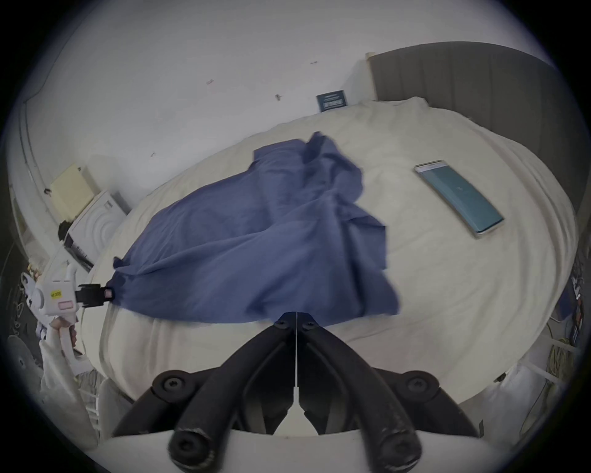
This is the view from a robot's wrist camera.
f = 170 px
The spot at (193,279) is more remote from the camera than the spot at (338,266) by 3.0 inches.
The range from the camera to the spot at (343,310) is 5.4 inches.
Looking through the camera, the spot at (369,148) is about 12.3 inches away.
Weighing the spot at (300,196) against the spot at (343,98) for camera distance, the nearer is the spot at (300,196).
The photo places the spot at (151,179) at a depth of 41.3 inches.
